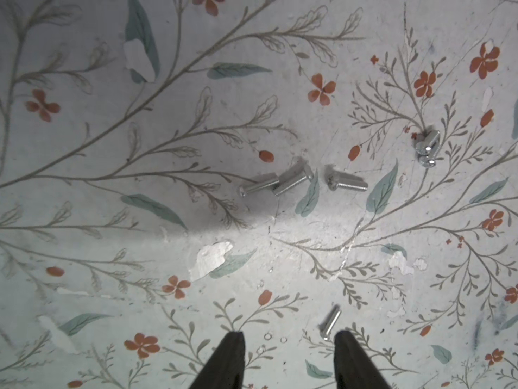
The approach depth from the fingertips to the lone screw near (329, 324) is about 5.0 cm.
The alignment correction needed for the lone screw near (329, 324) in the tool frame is 2.5 cm right and 5.2 cm down.
